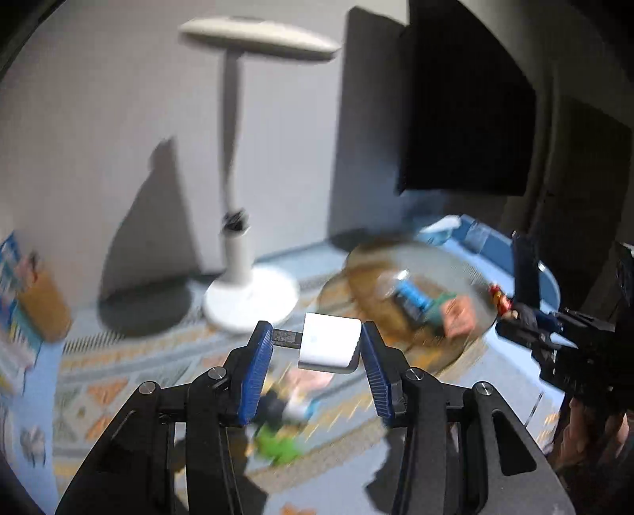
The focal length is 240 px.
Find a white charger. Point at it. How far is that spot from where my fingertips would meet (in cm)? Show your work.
Where the fingertips would meet: pixel (313, 328), depth ≈ 13.1 cm
White charger: pixel (331, 348), depth ≈ 10.7 cm
Ahead = object depth - fingertip depth = 10.7 - 13.1 = -2.4 cm
Right of the fingertips ≈ 0.8 cm
Down from the fingertips ≈ 0.3 cm
Straight-line distance = √(ahead² + right² + down²) = √((-2.4)² + 0.8² + 0.3²) = 2.5 cm
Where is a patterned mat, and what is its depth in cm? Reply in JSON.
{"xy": [131, 380], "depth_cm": 23.7}
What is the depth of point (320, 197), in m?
0.474
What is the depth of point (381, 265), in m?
0.461
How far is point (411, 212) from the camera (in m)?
0.630
